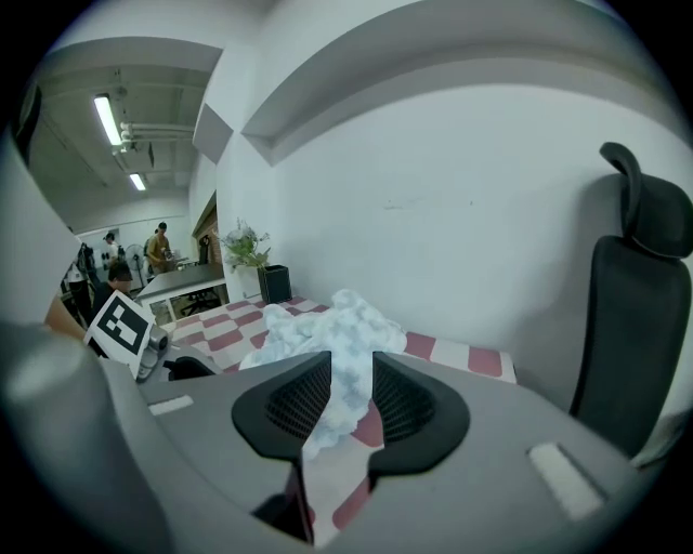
**Question:** distance point [470, 339] and point [440, 193]
A: 34cm
B: 15cm
C: 50cm
D: 23cm
**Answer:** A

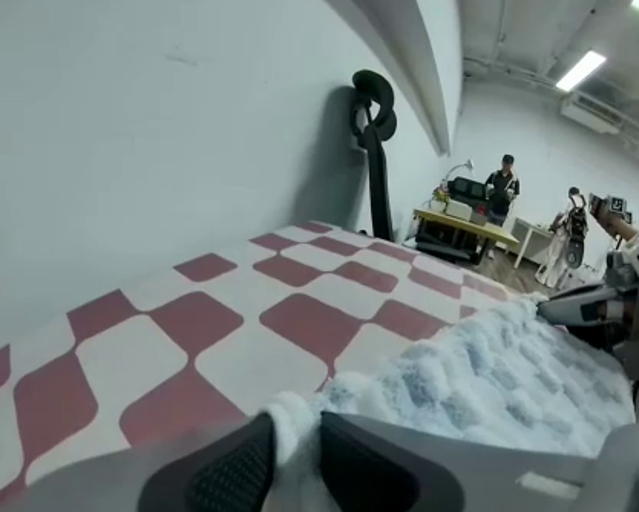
**Question:** distance point [350, 236] and point [198, 129]
A: 34cm
B: 55cm
**Answer:** A

